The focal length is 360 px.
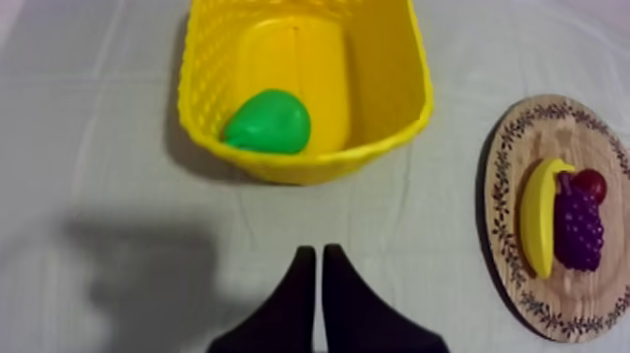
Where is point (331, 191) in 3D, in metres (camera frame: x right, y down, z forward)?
(0.016, 0.012, 0.359)

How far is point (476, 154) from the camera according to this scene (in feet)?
1.27

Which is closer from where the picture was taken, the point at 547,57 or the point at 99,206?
the point at 99,206

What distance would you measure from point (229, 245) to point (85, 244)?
0.15 metres

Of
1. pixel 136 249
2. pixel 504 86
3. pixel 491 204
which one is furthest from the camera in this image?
pixel 504 86

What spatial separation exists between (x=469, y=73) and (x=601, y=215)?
27.2 centimetres

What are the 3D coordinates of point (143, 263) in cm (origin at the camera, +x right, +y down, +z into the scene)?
(-16.5, 8.1, 31.7)

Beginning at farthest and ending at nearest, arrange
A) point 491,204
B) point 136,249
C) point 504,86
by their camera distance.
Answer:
point 504,86, point 491,204, point 136,249

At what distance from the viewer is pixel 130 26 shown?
388 millimetres

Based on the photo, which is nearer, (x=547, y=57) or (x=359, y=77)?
(x=359, y=77)

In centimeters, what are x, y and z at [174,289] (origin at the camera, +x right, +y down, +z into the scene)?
(-13.2, 10.4, 31.4)

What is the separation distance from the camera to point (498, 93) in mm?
417

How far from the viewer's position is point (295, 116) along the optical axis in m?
0.31

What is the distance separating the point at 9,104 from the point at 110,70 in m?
0.16

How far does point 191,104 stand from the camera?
0.835ft

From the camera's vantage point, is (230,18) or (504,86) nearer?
(230,18)

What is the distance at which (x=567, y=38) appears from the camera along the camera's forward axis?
466 mm

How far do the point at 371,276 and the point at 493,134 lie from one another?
0.743ft

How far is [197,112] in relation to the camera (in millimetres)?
267

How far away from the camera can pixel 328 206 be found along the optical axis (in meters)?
0.35

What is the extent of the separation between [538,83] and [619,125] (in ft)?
0.62

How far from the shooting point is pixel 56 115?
34.9cm

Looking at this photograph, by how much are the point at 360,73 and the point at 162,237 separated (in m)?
0.26
